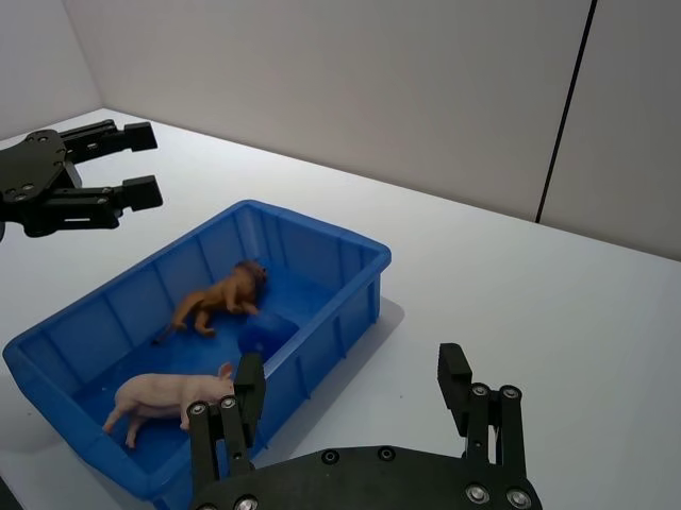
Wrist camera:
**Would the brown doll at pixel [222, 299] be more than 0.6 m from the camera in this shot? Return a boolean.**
false

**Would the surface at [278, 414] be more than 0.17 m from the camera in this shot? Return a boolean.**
true

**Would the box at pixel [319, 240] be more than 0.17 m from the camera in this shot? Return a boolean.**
true

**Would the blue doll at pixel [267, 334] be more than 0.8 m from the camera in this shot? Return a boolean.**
false

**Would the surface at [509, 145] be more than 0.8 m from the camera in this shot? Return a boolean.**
false

